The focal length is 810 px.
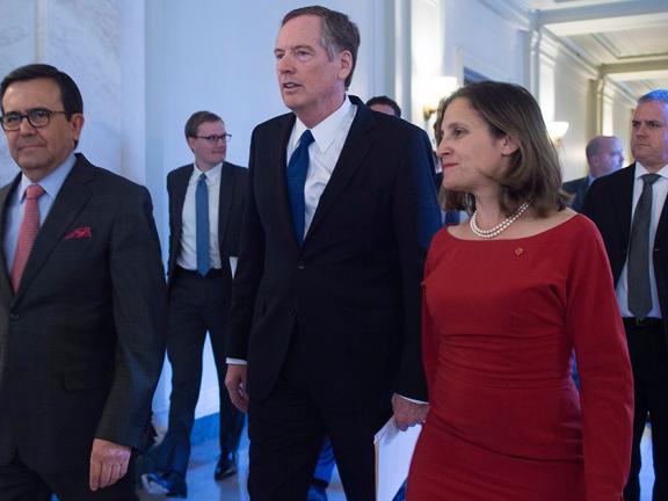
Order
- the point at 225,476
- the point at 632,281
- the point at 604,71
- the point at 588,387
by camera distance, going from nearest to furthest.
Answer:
the point at 588,387, the point at 632,281, the point at 225,476, the point at 604,71

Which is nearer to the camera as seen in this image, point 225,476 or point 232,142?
point 225,476

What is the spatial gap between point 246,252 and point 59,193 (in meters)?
0.55

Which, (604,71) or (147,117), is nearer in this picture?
(147,117)

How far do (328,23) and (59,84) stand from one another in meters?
0.68

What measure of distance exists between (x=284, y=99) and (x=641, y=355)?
4.83 feet

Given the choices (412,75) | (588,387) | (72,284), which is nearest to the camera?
(588,387)

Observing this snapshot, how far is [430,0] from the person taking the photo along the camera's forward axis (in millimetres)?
7545

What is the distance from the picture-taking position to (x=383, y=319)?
200cm

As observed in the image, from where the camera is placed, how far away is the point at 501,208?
5.64 ft

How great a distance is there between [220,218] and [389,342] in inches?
88.0

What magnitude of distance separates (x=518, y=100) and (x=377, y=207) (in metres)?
0.45

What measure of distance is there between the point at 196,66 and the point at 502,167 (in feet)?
11.0

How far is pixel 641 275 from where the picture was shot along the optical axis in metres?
2.69

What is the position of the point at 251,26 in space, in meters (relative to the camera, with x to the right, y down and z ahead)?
(-0.53, -1.42, 5.17)

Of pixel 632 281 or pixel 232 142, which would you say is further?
pixel 232 142

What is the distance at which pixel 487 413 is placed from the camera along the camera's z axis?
161 centimetres

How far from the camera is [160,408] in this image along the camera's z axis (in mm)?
4515

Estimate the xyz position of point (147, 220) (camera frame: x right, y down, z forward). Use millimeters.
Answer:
(-451, -72, 1978)

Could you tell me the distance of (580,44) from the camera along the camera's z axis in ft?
39.2

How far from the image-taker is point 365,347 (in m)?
2.00

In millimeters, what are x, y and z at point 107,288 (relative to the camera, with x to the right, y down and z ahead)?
(-536, 89, 1933)

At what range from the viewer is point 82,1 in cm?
383
